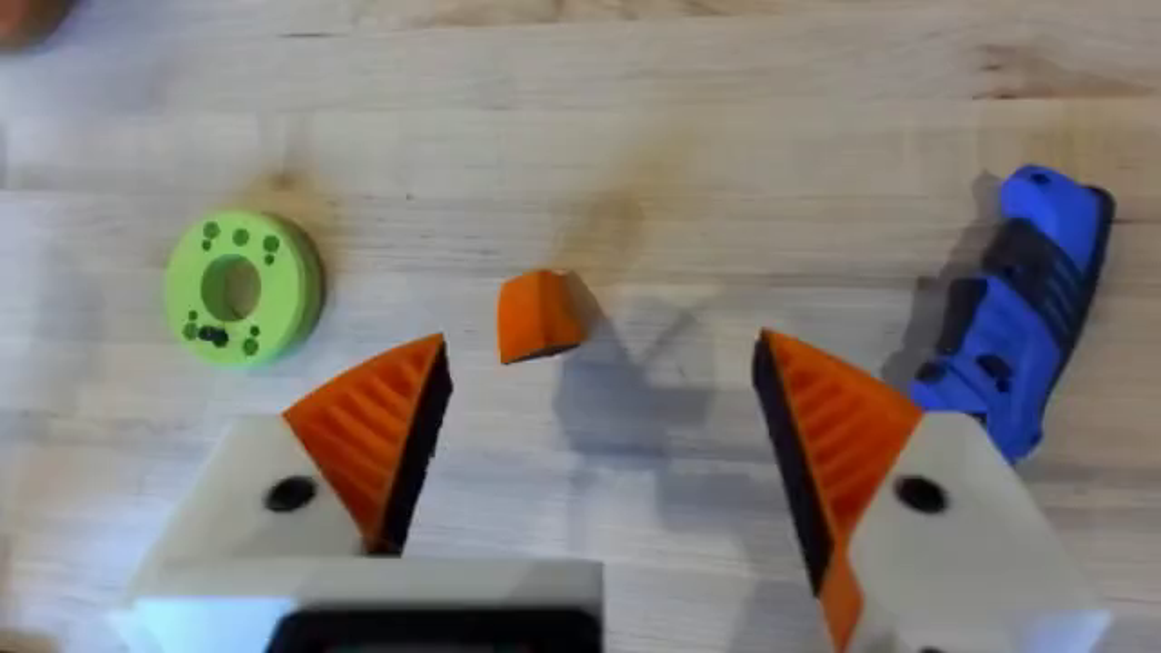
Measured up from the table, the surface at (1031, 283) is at 4 cm.
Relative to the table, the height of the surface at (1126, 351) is 0 cm.
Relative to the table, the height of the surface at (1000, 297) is 3 cm.
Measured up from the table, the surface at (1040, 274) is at 4 cm.
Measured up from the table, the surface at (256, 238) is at 2 cm.
